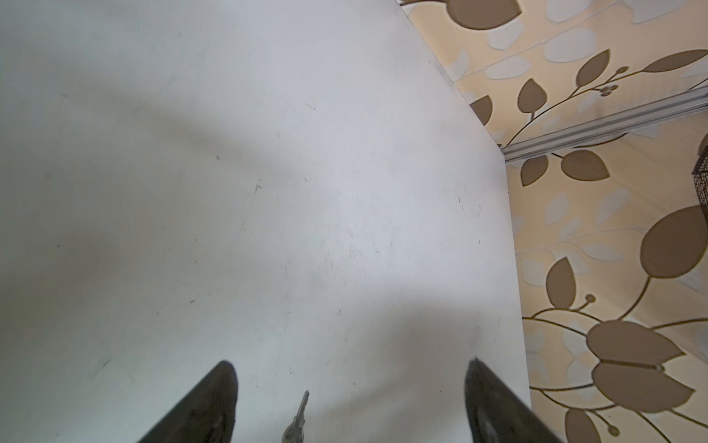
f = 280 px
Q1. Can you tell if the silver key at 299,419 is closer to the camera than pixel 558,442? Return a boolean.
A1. False

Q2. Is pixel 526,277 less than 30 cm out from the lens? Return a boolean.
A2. False

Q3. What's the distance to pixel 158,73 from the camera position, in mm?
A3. In camera coordinates, pixel 158,73 has a depth of 148 mm.

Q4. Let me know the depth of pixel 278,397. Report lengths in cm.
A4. Pixel 278,397 appears at a camera distance of 17.4 cm.

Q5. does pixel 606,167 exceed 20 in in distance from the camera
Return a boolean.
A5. True

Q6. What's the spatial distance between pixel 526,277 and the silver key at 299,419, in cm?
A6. The real-world distance between pixel 526,277 and the silver key at 299,419 is approximately 70.3 cm.

